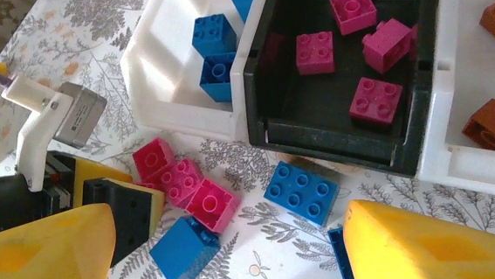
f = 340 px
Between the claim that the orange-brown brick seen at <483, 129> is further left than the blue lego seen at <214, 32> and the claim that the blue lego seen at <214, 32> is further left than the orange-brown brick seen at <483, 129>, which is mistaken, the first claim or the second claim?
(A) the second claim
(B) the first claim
B
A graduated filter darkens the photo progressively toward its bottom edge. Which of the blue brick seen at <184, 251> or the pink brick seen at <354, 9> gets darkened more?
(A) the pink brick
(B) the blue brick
B
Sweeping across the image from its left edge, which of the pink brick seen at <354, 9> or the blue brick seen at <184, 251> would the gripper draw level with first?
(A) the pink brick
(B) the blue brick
B
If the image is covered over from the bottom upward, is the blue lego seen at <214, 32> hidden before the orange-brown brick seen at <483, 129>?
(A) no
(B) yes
A
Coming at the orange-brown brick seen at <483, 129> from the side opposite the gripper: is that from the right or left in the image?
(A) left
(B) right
B
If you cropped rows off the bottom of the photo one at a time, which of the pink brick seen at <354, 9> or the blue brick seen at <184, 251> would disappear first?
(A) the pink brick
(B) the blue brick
B
